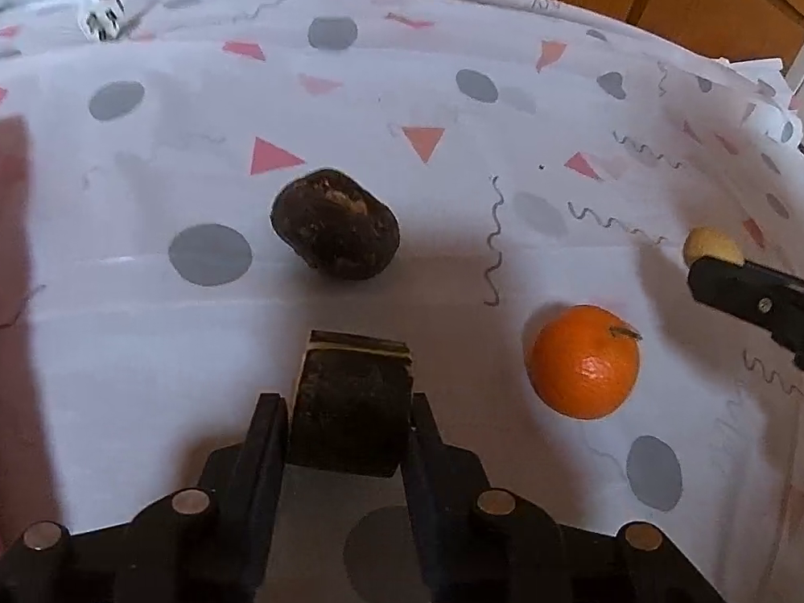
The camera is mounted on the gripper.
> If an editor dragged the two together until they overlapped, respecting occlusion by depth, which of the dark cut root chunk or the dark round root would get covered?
the dark round root
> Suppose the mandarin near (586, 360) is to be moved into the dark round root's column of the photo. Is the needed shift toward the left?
yes
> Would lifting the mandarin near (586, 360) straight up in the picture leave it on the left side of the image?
no
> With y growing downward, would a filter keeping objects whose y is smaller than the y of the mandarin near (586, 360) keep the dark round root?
yes
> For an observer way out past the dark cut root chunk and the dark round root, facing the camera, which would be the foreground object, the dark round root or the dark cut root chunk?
the dark round root
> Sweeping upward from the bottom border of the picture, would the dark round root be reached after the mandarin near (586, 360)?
yes
